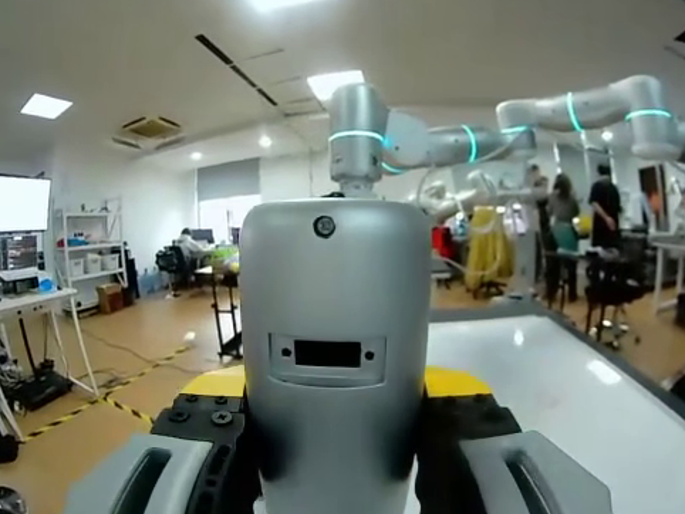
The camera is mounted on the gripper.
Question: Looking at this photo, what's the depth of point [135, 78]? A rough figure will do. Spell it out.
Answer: two hundred centimetres

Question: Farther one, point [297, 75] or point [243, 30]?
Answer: point [297, 75]

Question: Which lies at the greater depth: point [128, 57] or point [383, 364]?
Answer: point [128, 57]

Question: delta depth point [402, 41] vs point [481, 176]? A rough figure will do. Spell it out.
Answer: seventy centimetres

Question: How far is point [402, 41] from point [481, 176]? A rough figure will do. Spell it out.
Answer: one hundred sixty-six centimetres

